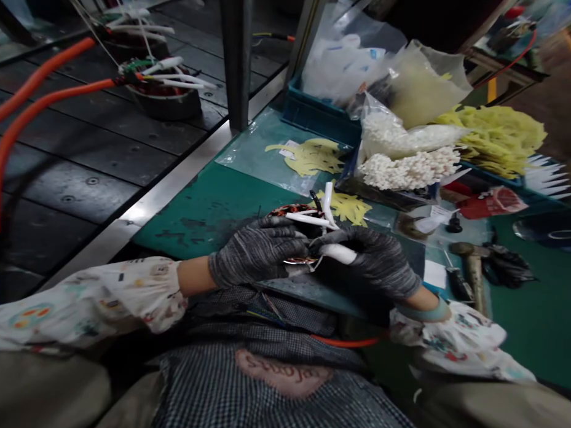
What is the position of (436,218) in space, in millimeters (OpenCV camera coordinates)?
(302, 13, 388)

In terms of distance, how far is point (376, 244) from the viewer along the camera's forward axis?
223 mm

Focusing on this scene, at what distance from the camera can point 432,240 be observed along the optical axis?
1.380 ft

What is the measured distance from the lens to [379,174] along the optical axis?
0.30 m

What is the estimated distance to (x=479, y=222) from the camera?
49.3 cm

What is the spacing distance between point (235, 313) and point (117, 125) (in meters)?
0.55

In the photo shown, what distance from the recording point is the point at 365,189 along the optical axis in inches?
16.04

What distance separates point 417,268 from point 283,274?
30.0cm

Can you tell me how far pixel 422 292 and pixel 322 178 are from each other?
30.8 cm

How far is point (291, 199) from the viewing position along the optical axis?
0.38m

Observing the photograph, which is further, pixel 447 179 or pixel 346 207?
pixel 447 179

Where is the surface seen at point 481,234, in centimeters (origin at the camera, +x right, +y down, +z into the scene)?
(47.2, 6.6, 46.9)

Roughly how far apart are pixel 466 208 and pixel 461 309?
365 millimetres

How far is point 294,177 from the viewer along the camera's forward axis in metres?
0.40

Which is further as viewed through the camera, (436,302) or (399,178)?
(399,178)

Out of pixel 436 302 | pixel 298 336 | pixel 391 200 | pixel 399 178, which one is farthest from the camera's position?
pixel 391 200

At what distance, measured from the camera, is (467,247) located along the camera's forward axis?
0.40 metres

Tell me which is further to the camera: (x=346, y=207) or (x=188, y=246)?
(x=346, y=207)

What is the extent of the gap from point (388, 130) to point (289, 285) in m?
0.35

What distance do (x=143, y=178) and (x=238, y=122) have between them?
230 millimetres

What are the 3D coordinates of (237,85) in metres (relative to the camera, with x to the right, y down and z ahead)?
(-0.077, -0.273, 0.312)

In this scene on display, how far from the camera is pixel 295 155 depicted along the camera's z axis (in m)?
0.42

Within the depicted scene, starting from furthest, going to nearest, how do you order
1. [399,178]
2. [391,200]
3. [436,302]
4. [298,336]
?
[391,200]
[298,336]
[399,178]
[436,302]
